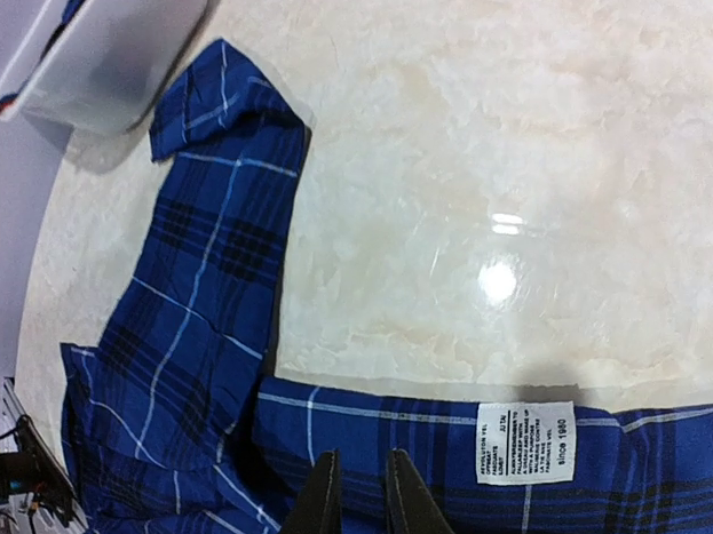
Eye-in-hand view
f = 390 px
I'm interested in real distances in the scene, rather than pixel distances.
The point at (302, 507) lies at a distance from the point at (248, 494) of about sixteen centimetres.
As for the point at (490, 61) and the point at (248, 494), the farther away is the point at (490, 61).
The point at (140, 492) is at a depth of twenty-six centimetres.
